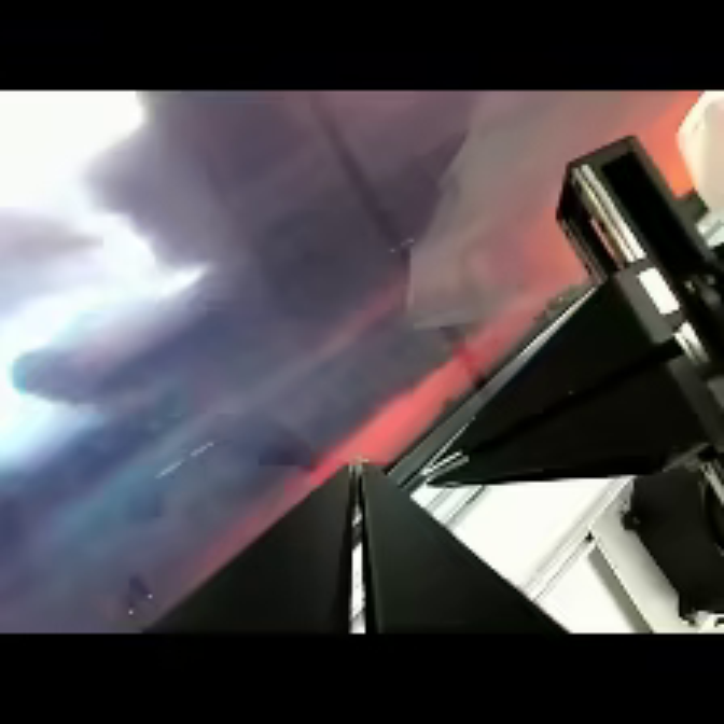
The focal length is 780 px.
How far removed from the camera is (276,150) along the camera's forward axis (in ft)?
1.51

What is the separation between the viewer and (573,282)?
27.48 inches

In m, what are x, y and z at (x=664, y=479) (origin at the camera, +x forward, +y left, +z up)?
(0.616, -0.259, -0.084)

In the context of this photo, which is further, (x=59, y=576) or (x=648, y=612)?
(x=648, y=612)

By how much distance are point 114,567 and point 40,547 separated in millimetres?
45

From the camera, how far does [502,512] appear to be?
2.012ft

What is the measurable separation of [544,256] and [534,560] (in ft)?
0.86

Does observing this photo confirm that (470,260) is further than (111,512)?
Yes

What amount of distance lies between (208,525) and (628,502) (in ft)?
1.18

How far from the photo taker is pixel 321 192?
492mm

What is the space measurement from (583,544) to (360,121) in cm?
37.6

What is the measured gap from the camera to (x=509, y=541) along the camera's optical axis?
610mm

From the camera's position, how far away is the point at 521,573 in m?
0.61

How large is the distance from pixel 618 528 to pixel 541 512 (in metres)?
0.07

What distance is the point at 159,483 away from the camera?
19.11 inches

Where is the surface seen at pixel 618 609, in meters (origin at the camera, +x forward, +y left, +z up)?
(0.638, -0.231, -0.193)

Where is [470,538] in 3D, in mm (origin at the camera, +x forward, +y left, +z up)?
(593, -101, -125)

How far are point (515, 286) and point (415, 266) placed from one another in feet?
0.40

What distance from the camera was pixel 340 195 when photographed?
500 millimetres

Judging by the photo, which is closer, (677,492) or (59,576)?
(59,576)

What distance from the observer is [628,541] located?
0.64 meters
